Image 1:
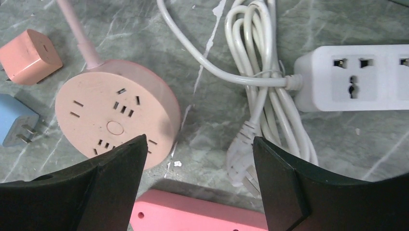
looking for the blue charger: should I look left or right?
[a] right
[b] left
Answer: [b] left
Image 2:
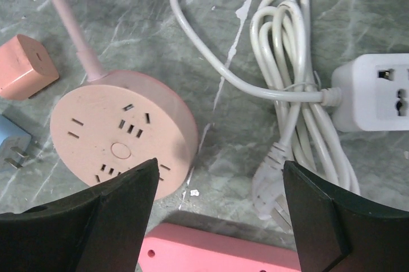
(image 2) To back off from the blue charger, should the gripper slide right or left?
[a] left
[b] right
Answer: [b] right
